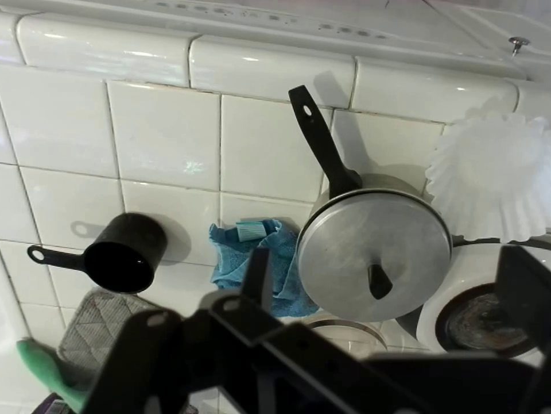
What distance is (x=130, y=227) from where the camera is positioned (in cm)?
47.5

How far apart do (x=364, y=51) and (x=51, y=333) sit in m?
0.584

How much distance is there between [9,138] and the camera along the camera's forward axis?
0.470 meters

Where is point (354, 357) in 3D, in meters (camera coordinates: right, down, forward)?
(0.017, 0.031, 0.087)

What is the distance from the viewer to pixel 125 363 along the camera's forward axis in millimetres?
95

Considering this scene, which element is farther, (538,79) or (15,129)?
(15,129)

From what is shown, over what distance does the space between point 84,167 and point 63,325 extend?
279 millimetres

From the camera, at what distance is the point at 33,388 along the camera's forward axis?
0.728 metres

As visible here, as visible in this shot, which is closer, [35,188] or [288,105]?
[288,105]

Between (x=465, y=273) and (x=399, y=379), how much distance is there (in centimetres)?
41.7

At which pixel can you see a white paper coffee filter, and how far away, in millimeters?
[497, 178], 420 millimeters

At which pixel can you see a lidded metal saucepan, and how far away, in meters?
(363, 235), 0.400 meters

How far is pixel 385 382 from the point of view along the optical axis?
7.6cm

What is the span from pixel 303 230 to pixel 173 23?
24.2cm

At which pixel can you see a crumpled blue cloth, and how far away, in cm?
(287,276), 47.3 cm

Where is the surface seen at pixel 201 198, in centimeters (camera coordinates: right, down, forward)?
(-8.3, -1.0, 48.4)

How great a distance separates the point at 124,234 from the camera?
46.1 cm

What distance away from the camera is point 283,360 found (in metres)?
0.087

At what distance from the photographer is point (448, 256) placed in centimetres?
41.4

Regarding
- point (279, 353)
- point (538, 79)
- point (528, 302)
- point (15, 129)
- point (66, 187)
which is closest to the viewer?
point (279, 353)
